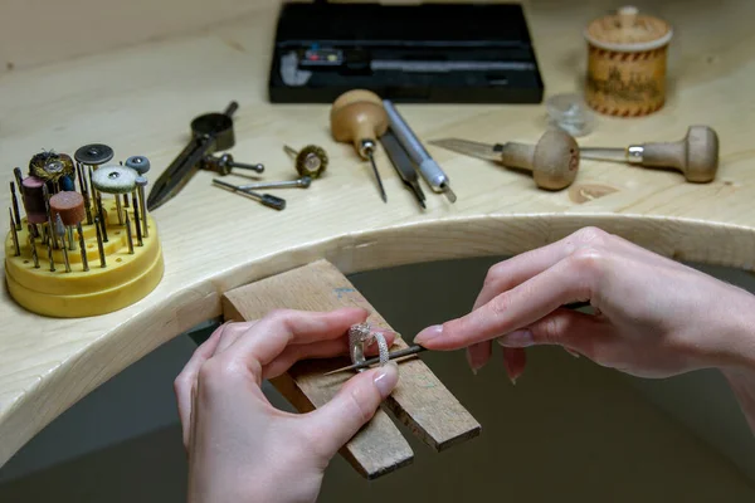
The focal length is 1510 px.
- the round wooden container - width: 0.2 feet
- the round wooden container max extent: 0.3 feet
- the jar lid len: 0.2 feet
